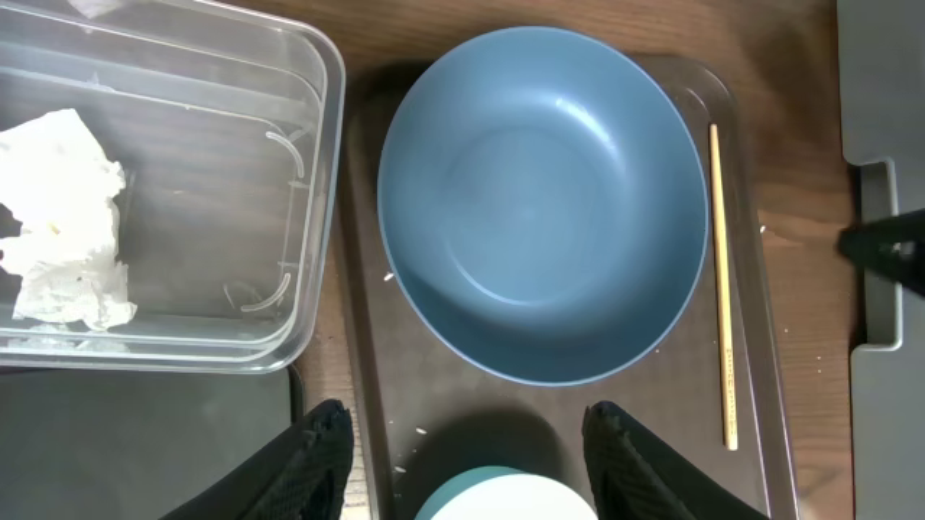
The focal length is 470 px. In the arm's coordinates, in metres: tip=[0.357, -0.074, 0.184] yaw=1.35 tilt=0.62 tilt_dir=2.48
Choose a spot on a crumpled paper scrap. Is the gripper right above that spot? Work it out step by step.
Crumpled paper scrap: pixel (65, 217)
Where the gripper would land: (369, 345)
Offset right in the image: about -0.142 m
Offset up in the image: about 0.062 m
Image right, in the arm's axes = (cos(yaw), sin(yaw)) = (cos(1.35), sin(1.35)) = (0.219, 0.976)
Image up, in the arm's axes = (-sin(yaw), cos(yaw)) = (-0.976, 0.219)
Move = offset right * image right + offset up * image up = -0.142 * (0.219, 0.976) + 0.062 * (-0.976, 0.219) = (-0.092, -0.125) m
New position = tip + move = (0.357, -0.074) + (-0.092, -0.125) = (0.265, -0.199) m
Length of the move = sqrt((-0.092)^2 + (-0.125)^2) = 0.155 m
Lined up (within 0.02 m)? 0.155 >= 0.02, so no
